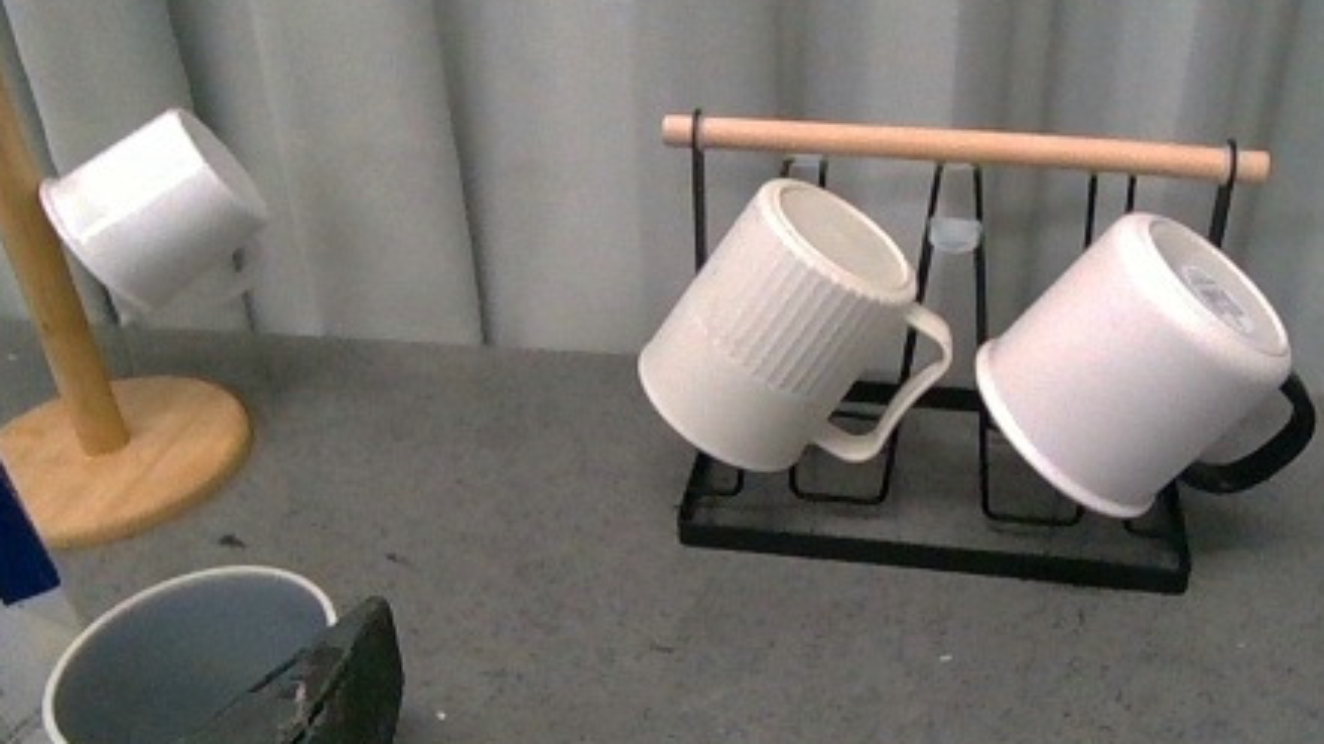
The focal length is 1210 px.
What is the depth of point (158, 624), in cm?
38.2
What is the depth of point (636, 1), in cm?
58.4
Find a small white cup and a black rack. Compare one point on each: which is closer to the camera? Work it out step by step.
Small white cup: at (808, 285), depth: about 45.4 cm
Black rack: at (947, 497), depth: about 57.3 cm
Comparison: 45.4 < 57.3
Answer: small white cup
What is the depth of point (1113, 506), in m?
0.471
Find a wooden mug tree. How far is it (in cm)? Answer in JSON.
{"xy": [110, 458], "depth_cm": 58.8}
